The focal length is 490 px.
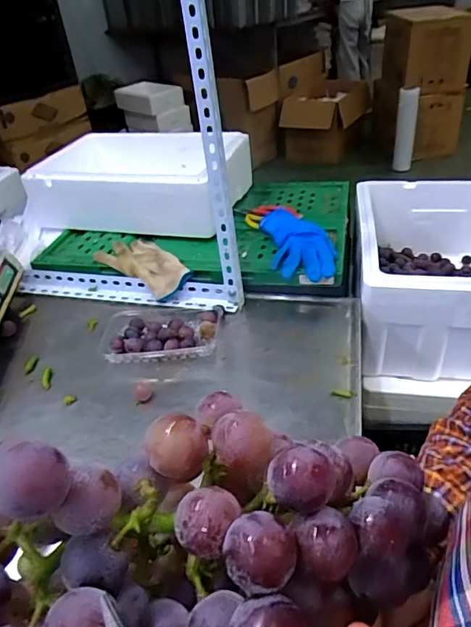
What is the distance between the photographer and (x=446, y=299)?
2.474 ft

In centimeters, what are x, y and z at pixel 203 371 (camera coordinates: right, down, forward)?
(-4.6, 8.5, 71.9)

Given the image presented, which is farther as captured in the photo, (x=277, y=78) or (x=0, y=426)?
(x=277, y=78)

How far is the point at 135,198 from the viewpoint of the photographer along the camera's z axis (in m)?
0.905

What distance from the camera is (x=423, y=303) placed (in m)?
0.764

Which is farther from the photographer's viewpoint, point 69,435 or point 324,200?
point 324,200

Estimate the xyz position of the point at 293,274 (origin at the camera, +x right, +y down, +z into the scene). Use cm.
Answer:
(9.5, -6.4, 80.7)

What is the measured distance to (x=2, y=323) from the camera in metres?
0.814

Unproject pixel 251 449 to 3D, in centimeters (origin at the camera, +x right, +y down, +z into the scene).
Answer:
(0.7, 5.6, 20.2)

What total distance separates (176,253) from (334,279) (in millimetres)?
313

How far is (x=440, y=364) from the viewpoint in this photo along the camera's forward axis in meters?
0.841

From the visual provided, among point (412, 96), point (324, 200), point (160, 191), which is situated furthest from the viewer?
point (412, 96)

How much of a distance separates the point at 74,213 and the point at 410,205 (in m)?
0.704

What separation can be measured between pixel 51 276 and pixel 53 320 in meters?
0.109

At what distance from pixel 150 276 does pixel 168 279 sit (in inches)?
1.55

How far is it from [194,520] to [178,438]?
0.031 m

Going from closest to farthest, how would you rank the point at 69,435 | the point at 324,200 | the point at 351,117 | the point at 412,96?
1. the point at 69,435
2. the point at 324,200
3. the point at 412,96
4. the point at 351,117

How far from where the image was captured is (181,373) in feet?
2.353

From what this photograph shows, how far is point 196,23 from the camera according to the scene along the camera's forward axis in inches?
24.22

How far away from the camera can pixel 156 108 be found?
263.6 centimetres

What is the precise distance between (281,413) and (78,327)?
393 mm

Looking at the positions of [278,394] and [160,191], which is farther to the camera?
[160,191]

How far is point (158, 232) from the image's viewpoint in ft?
3.115
